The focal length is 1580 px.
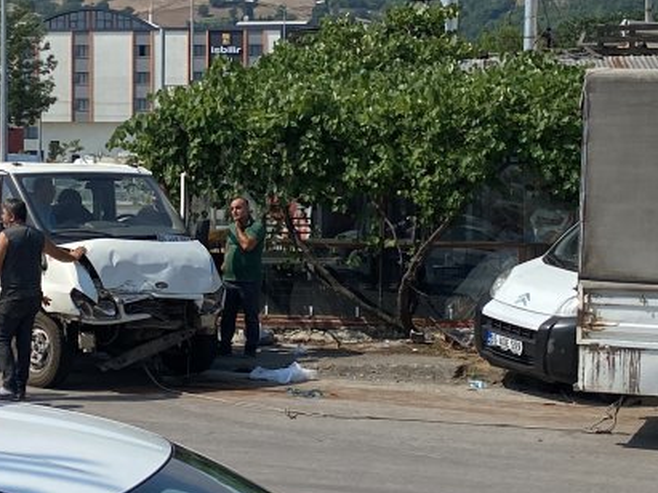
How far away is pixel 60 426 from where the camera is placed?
157 inches

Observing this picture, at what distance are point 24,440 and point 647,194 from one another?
9227 millimetres

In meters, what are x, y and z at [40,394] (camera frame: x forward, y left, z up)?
(14.42, 2.66, -1.37)

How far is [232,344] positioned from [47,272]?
3.80 m

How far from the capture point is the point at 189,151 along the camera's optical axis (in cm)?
1803

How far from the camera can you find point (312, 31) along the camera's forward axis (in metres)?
28.7

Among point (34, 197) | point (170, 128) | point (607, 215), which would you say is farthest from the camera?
point (170, 128)

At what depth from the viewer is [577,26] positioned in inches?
2858

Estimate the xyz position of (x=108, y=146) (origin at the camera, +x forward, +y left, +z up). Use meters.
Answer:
(19.05, 2.68, 1.21)

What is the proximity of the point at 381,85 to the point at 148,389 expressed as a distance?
515cm

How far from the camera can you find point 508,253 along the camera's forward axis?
18.2m

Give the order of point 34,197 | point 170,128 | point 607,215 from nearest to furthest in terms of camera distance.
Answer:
point 607,215 < point 34,197 < point 170,128

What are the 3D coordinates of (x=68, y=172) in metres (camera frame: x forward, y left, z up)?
(15.22, 2.54, 0.72)

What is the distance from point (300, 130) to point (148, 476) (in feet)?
46.7

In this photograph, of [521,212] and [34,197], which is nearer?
[34,197]

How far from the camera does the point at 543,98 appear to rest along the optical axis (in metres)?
17.5

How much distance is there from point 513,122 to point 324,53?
6.50 m

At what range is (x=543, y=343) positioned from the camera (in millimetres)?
13736

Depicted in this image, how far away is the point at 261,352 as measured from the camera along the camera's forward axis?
17.2 metres

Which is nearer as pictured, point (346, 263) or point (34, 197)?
point (34, 197)

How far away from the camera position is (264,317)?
61.7ft

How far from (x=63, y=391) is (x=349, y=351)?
13.3 feet

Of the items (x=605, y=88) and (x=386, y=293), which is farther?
(x=386, y=293)
